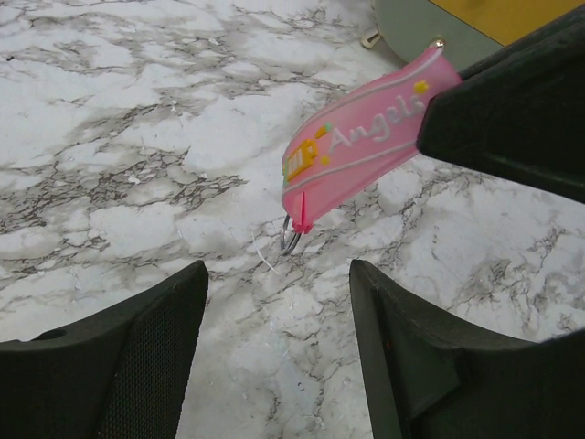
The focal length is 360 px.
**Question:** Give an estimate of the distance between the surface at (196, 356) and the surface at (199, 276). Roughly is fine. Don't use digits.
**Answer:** One hundred twenty-five millimetres.

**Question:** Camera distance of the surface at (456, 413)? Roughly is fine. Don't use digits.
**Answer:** Fifty-nine millimetres.

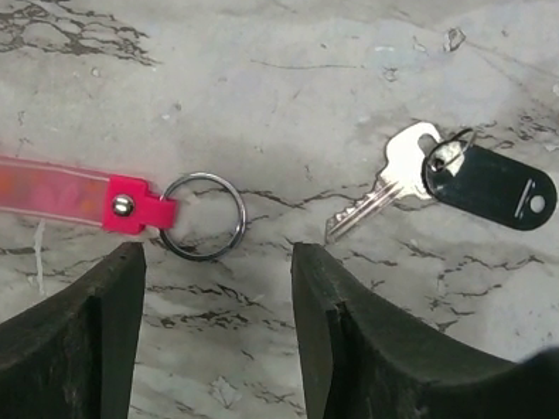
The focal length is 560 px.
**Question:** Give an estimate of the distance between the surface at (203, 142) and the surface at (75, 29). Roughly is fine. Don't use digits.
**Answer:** Fifty-seven millimetres.

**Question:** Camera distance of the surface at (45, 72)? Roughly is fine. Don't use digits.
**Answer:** One hundred eighty millimetres.

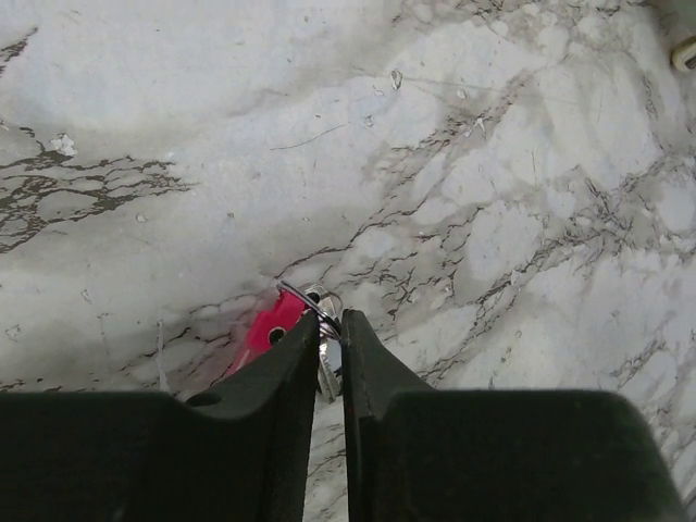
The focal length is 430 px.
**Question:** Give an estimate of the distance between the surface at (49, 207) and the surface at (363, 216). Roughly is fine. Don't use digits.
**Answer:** One hundred thirteen millimetres.

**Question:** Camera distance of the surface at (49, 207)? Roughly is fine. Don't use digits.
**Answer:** One hundred twenty-four millimetres.

